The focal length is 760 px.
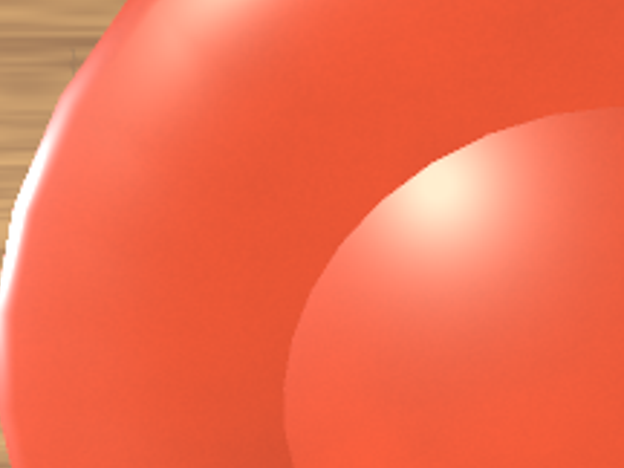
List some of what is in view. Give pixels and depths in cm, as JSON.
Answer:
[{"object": "plate", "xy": [602, 261], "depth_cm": 12.5}]

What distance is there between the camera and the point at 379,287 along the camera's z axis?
13.1 centimetres

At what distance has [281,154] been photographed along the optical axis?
11.9 cm

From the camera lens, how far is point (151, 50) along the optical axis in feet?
0.353

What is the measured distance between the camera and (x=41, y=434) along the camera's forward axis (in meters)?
0.131
